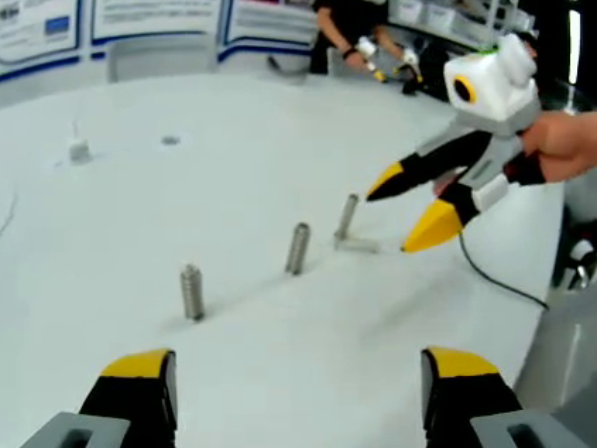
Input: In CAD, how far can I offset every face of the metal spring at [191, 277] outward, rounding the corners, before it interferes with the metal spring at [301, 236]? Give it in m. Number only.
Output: 0.093
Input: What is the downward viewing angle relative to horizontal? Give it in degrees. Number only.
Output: 37
